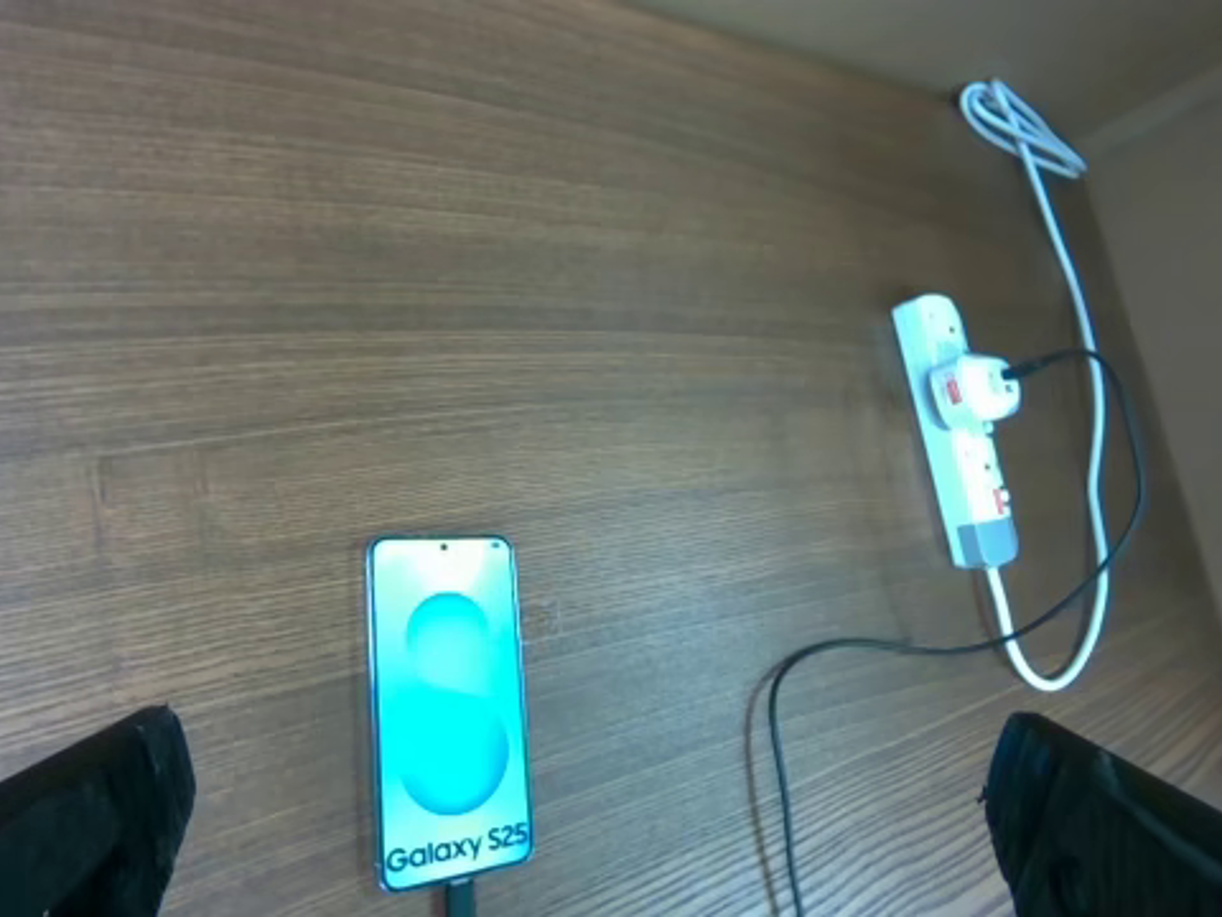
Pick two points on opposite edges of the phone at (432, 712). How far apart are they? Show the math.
Physical size ~ 6.7 cm
Edges: (372, 715), (522, 708)
Apparent size = sqrt((522 - 372)**2 + (715 - 708)**2) = 150 px
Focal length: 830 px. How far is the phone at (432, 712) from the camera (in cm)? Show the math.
Depth = focal length * physical size / apparent size = 830 * 6.7 / 150 = 37.1 cm
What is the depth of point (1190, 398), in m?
0.83
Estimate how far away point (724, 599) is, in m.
0.47
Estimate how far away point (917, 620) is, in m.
0.56
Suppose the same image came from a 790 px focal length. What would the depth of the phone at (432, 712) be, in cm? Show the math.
Depth = focal length * physical size / apparent size = 790 * 6.7 / 150 = 35.3 cm
